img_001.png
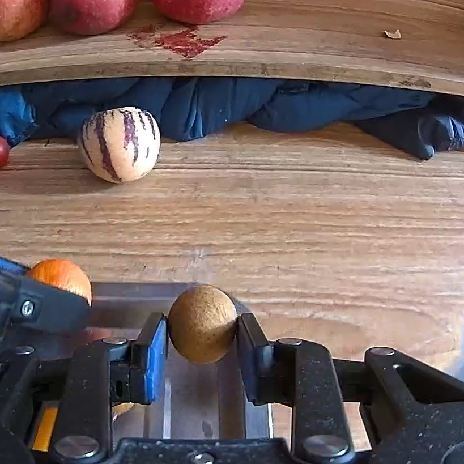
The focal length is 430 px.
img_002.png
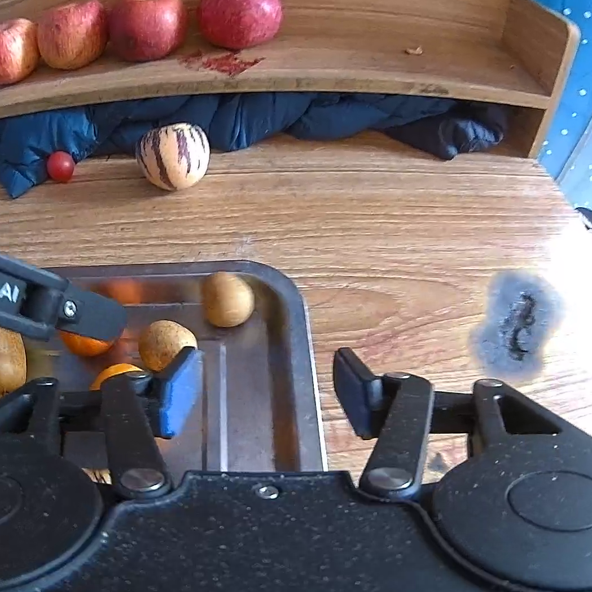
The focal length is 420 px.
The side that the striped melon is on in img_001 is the left.
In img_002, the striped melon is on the left.
